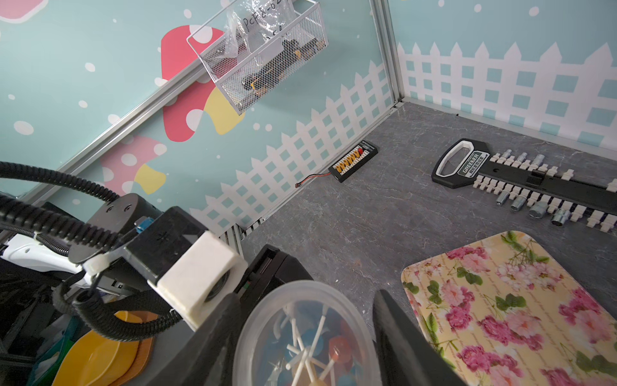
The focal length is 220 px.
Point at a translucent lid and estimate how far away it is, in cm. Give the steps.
Location: (300, 301)
Edge pixels: (240, 332), (369, 332)
Apparent size = 369 - 240 = 129 px
True size: about 5.2 cm
Distance = focal length * true size / apparent size = 220 * 5.2 / 129 = 8.9 cm
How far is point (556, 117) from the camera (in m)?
0.45
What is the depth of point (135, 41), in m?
0.46
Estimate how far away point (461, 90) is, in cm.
59.1
